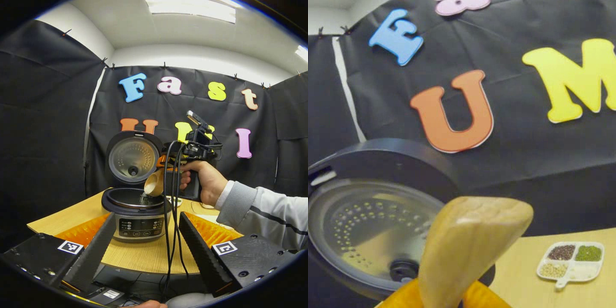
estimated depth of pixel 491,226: 74 millimetres
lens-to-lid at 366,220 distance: 188 millimetres
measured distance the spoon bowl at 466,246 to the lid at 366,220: 154 millimetres
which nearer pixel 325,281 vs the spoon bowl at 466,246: The spoon bowl at 466,246
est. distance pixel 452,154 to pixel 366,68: 699 millimetres
